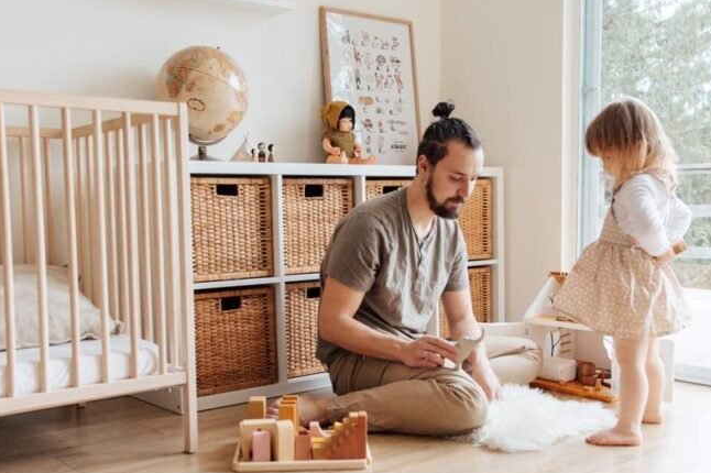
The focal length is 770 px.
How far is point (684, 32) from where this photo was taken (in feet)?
8.86

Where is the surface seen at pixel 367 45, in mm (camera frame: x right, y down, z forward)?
(46, -775, 3158)

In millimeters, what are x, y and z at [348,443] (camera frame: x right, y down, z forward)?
(-16, 463, 1721)

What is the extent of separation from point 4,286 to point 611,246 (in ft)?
4.82

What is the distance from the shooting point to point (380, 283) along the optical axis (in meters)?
1.99

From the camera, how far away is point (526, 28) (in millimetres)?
3051

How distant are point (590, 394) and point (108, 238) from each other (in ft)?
5.03

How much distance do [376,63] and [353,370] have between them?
5.11ft

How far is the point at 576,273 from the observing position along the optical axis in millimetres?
2100

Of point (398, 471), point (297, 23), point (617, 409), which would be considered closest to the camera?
point (398, 471)

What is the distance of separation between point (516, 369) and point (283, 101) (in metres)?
1.31

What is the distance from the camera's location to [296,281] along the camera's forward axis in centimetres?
251

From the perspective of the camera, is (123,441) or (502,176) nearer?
(123,441)

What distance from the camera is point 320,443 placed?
68.5 inches

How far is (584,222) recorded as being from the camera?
296 centimetres

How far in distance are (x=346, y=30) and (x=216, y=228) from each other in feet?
3.91

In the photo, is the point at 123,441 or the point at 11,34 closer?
the point at 123,441

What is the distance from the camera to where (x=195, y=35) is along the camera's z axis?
2.72 m

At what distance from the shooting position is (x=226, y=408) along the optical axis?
2.32 meters

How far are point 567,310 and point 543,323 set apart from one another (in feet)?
1.61

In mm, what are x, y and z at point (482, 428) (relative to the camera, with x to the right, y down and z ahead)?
(315, 477, 1925)

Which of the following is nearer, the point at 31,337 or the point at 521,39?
the point at 31,337

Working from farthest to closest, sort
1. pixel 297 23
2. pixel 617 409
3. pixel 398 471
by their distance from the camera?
1. pixel 297 23
2. pixel 617 409
3. pixel 398 471
